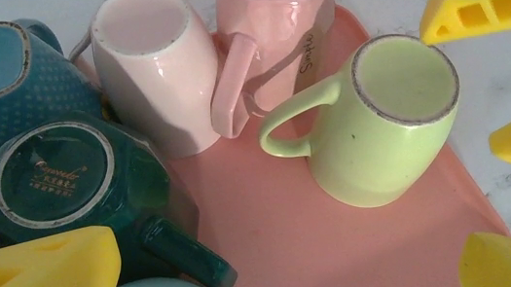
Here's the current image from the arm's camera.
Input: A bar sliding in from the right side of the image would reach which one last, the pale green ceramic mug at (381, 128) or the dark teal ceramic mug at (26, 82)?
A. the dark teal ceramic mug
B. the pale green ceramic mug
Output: A
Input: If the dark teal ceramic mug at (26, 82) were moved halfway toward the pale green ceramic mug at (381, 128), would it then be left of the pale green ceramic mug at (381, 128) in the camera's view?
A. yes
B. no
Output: A
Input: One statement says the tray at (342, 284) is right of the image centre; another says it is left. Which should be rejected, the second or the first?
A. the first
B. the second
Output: B
